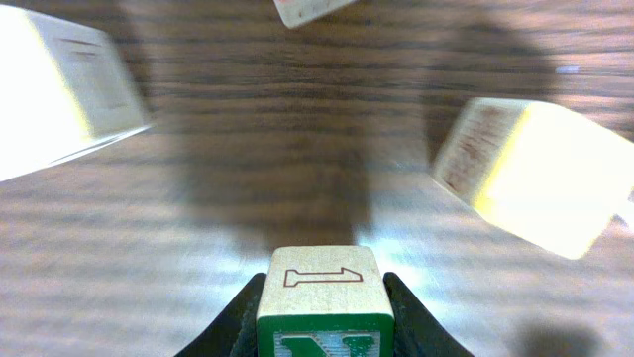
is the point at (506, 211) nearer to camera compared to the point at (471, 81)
Yes.
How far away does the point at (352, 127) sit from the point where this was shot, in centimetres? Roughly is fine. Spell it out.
Ten centimetres.
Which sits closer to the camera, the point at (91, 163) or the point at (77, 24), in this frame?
The point at (77, 24).
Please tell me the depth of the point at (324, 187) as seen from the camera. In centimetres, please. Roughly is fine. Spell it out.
Eleven centimetres.
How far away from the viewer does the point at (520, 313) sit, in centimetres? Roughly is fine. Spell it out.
Twelve centimetres.
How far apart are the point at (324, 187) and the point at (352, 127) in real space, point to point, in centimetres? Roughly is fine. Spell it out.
Two centimetres.
